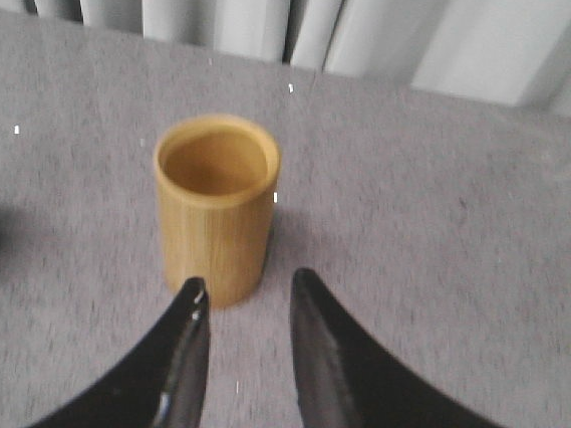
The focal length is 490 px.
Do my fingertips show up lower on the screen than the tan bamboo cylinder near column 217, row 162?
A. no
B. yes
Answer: B. yes
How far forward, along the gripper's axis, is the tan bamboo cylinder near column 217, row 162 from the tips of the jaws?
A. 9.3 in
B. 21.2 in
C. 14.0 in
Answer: A. 9.3 in
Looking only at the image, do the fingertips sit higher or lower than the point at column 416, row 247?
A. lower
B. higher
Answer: A. lower
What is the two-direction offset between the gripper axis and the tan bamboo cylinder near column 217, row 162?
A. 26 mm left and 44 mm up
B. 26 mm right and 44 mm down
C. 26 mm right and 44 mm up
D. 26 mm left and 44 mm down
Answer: D. 26 mm left and 44 mm down
